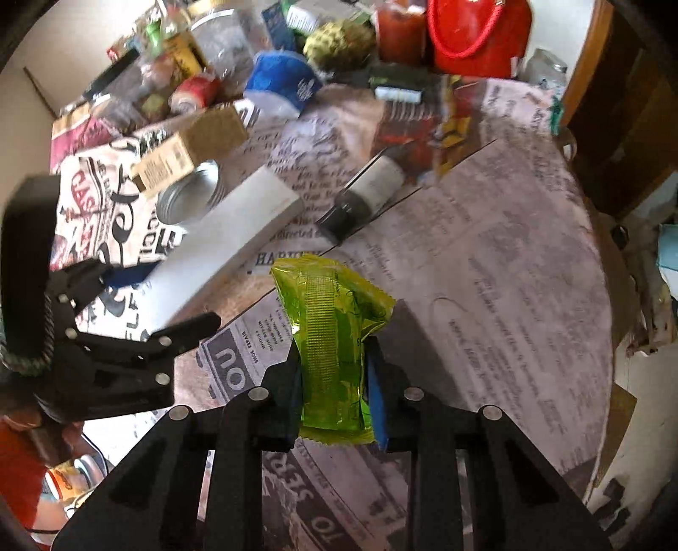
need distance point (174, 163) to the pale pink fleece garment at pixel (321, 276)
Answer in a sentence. No pale pink fleece garment in view, so I can't say.
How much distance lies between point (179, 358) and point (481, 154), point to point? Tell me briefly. Close to 31 centimetres.
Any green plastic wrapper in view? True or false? True
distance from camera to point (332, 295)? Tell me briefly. About 10 centimetres.
